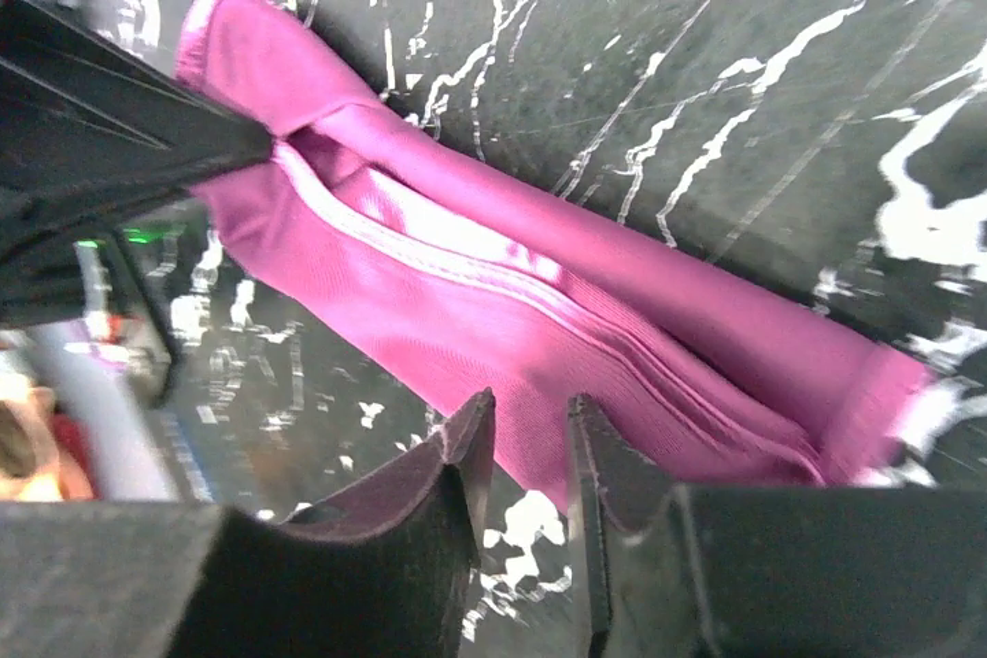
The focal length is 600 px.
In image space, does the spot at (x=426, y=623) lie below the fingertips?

Yes.

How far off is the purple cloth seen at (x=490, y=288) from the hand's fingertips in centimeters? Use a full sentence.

Right now, the purple cloth is 3 centimetres from the gripper tips.

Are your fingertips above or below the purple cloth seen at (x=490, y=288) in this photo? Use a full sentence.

In the photo, the fingertips are below the purple cloth seen at (x=490, y=288).

